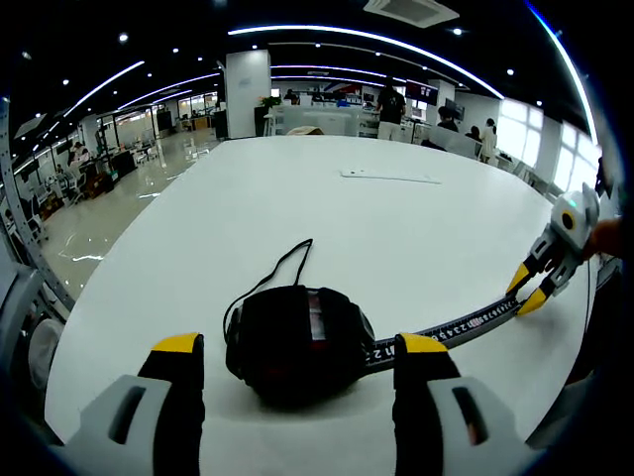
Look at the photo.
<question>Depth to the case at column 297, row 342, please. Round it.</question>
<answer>approx. 0.08 m</answer>
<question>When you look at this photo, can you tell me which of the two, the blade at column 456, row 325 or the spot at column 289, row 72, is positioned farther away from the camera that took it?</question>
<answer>the spot at column 289, row 72</answer>
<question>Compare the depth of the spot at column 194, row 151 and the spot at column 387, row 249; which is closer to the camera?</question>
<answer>the spot at column 387, row 249</answer>
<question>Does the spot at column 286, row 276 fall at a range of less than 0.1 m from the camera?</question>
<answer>no</answer>
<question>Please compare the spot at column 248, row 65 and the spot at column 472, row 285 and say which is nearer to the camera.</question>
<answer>the spot at column 472, row 285</answer>
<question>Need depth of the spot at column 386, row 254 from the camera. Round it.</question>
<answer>approx. 0.25 m</answer>
